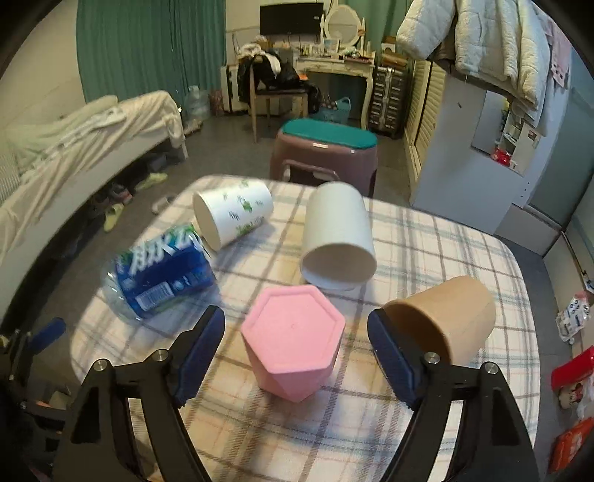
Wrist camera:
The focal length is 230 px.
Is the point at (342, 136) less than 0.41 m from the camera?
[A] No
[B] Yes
A
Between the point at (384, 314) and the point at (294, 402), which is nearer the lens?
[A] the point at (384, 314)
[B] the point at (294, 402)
A
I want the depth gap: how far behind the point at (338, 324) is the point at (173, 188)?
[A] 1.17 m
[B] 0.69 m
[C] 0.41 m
A
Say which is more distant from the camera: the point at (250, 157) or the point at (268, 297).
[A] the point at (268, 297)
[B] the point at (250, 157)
B
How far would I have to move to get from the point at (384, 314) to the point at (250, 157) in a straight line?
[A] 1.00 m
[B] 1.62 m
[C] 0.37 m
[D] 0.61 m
B
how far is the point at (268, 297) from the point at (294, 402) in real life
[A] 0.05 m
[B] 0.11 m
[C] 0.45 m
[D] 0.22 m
B
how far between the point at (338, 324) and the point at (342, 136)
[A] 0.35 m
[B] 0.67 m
B
